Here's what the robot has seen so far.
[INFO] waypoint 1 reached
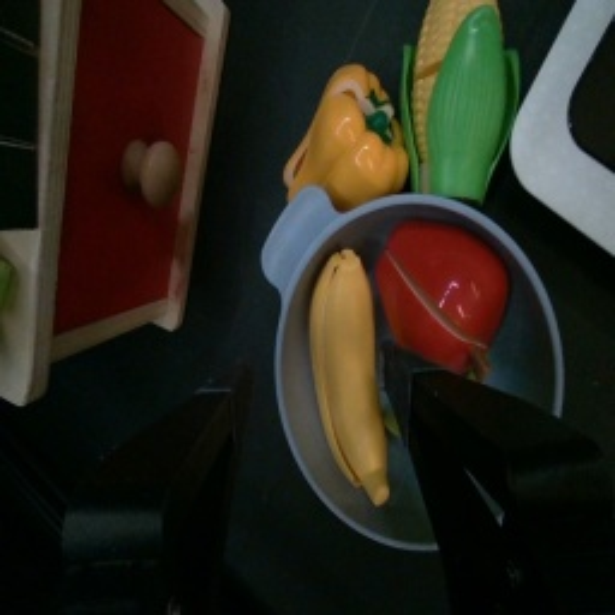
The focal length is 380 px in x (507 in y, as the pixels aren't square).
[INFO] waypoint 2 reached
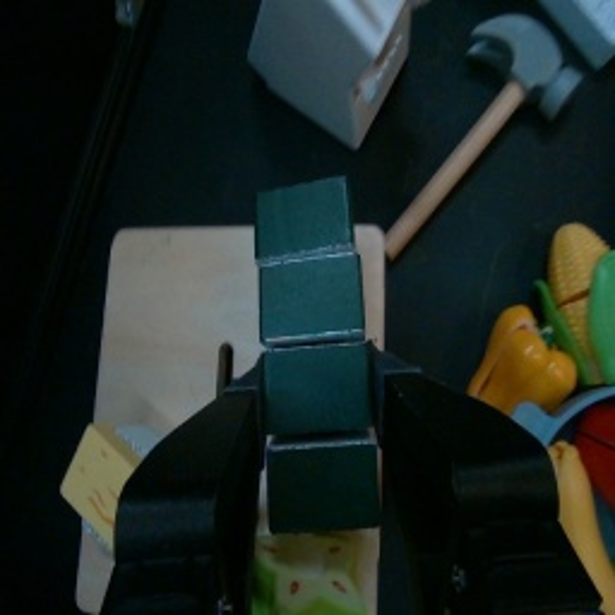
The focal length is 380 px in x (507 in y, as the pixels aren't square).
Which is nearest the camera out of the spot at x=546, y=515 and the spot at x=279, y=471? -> the spot at x=546, y=515
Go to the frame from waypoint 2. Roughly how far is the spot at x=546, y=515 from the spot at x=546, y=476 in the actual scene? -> 5 millimeters
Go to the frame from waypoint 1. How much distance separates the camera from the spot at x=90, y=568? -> 69 millimeters
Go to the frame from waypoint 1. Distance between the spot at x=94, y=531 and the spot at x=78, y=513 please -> 4 millimeters
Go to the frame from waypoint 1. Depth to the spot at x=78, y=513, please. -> 70 millimeters
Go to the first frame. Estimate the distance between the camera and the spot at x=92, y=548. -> 69 millimeters
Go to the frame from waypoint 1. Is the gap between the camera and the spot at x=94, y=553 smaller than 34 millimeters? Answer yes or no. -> no
